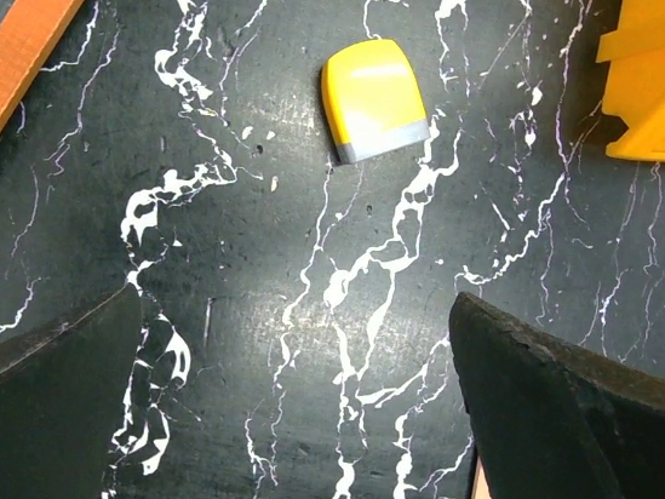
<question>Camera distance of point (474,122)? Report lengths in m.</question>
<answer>0.279 metres</answer>
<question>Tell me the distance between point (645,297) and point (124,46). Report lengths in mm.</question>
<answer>315 millimetres</answer>
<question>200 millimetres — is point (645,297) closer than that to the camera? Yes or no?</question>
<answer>no</answer>
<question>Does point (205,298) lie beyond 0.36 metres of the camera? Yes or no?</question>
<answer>no</answer>
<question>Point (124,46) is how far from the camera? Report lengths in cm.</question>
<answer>23.9 centimetres</answer>
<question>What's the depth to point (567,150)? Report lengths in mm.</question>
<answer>291 millimetres</answer>
